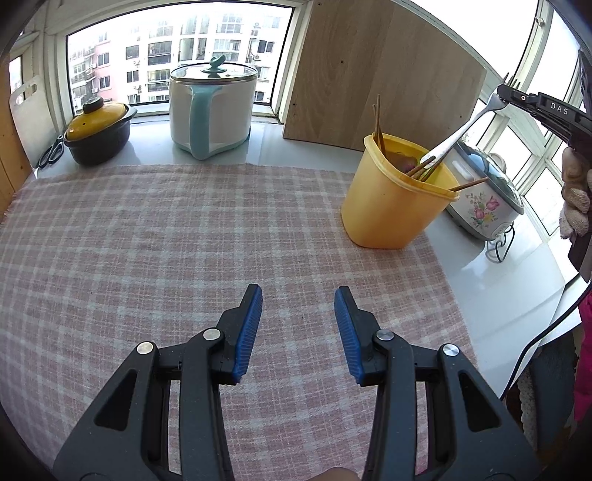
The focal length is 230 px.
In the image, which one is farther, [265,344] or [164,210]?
[164,210]

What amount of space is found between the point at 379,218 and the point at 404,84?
399 mm

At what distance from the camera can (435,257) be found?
1.180ft

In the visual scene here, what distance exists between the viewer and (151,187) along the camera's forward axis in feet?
1.01

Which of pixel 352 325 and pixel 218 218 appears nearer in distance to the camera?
pixel 352 325

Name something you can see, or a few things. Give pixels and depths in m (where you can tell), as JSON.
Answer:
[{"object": "fork", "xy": [459, 135]}, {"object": "yellow holder", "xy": [389, 215], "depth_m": 0.272}, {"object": "checked cloth", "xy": [148, 241], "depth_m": 0.255}]

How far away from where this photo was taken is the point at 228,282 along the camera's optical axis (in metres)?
0.25

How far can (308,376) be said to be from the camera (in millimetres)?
207

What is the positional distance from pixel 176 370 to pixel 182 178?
341 millimetres

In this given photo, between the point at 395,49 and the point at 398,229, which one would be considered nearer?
the point at 398,229

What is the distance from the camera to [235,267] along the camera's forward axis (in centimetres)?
26.8

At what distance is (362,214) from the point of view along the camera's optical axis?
299 millimetres

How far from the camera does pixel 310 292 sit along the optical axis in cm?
27.1

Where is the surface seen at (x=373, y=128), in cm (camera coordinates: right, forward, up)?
(18.9, 50.1, 26.2)

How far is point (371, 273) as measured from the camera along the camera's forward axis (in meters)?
0.31

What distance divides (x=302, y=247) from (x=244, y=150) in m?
0.25

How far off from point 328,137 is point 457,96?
42.4cm

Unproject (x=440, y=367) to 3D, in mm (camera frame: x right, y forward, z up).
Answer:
(48, 55, -45)
